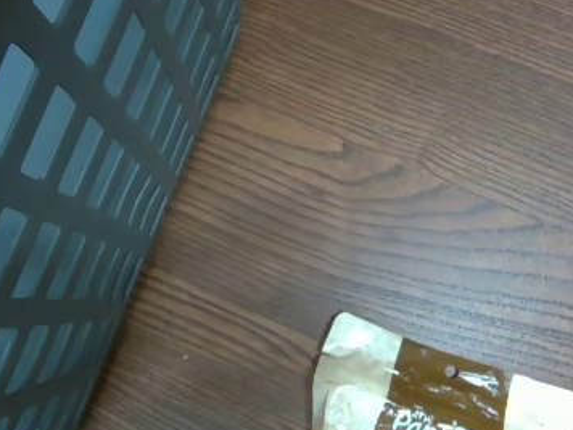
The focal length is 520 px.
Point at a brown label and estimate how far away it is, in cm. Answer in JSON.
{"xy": [443, 414], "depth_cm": 30.2}
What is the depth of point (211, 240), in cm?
33.2
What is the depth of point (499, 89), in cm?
33.2
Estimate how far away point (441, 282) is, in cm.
32.4
